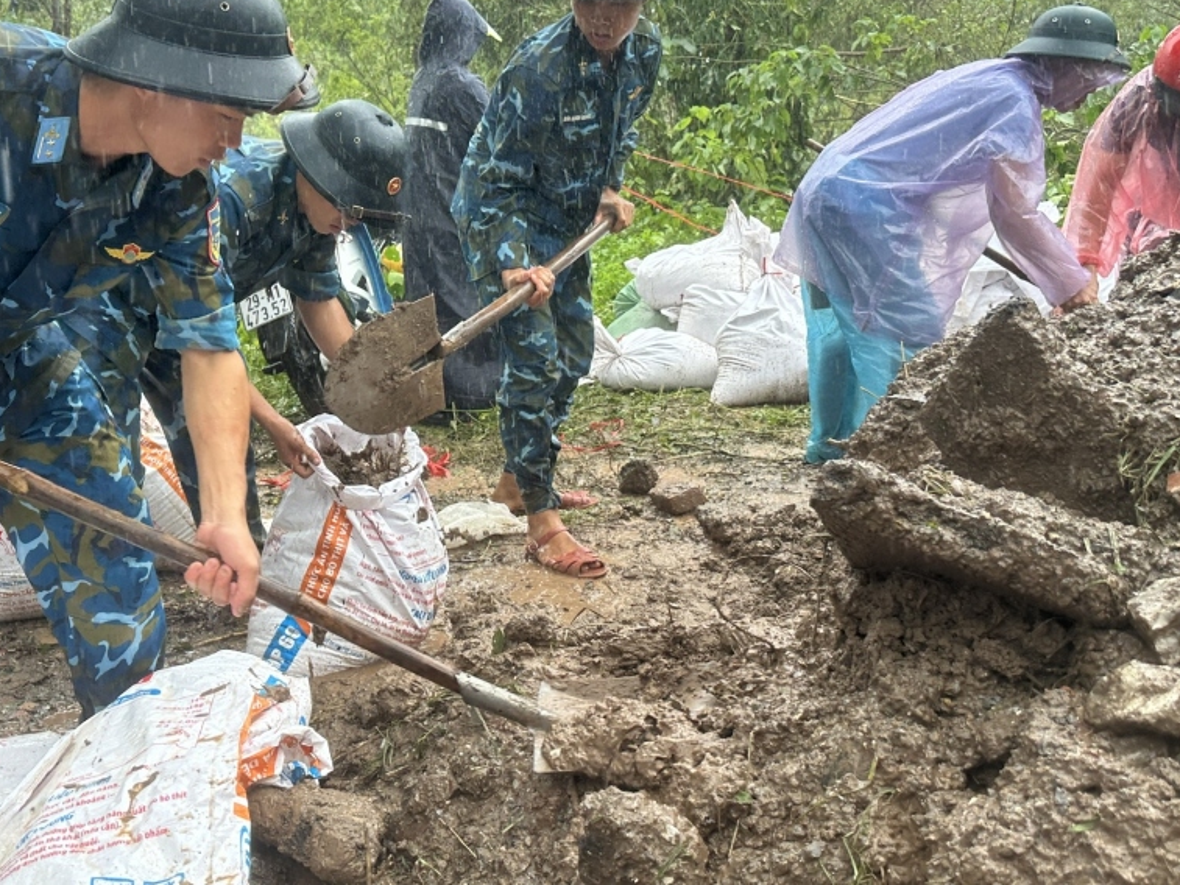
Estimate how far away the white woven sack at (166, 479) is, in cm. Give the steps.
Edge pixels: (143, 399), (191, 541)
Physical size ≈ 41.0 cm
Size in pixels = √((191 - 143)² + (541 - 399)²) = 150 px
Focal length ≈ 1240 px
Depth = focal length × physical size / size in pixels = 1240 × 41.0 / 150 = 338.9 cm
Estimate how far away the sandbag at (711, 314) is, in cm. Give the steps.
Edge pixels: (682, 294), (740, 306)
Physical size ≈ 29.1 cm
Size in pixels = √((740 - 682)² + (306 - 294)²) = 59 px
Depth = focal length × physical size / size in pixels = 1240 × 29.1 / 59 = 611.6 cm
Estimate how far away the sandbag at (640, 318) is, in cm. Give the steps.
Edge pixels: (606, 328), (667, 317)
Physical size ≈ 33.7 cm
Size in pixels = √((667 - 606)² + (328 - 317)²) = 62 px
Depth = focal length × physical size / size in pixels = 1240 × 33.7 / 62 = 674.0 cm
